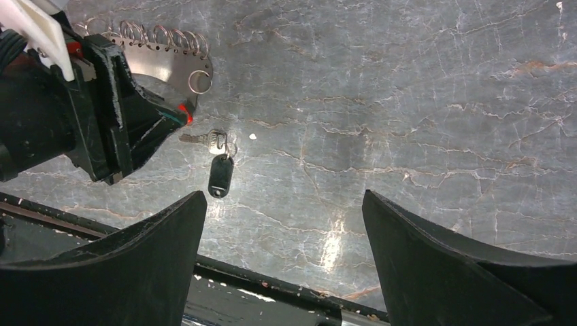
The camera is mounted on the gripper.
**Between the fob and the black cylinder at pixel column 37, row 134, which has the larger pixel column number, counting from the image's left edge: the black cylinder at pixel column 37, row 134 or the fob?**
The fob

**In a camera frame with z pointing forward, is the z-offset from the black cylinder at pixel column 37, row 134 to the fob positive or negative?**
Positive

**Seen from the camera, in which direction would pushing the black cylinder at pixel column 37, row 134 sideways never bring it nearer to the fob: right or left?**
Left

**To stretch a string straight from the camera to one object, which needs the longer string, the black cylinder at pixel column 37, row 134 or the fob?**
The fob

